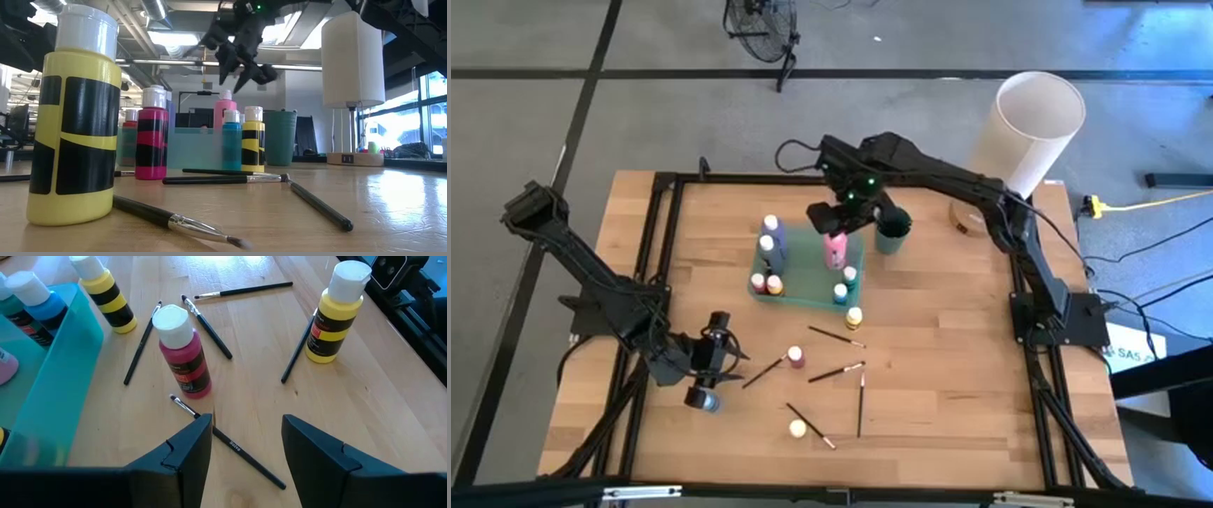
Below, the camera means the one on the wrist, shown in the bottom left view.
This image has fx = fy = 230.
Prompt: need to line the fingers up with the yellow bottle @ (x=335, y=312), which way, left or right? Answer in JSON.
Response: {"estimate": "right"}

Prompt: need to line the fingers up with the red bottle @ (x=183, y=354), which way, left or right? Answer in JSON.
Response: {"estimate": "left"}

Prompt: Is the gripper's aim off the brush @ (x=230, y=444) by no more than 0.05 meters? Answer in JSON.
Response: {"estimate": false}

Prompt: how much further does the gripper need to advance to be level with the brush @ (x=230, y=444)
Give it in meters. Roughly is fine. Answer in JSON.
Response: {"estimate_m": 0.08}

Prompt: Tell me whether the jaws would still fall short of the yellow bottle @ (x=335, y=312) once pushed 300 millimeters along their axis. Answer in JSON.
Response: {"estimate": false}

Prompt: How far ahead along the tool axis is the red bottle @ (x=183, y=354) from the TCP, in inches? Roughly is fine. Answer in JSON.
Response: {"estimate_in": 3}

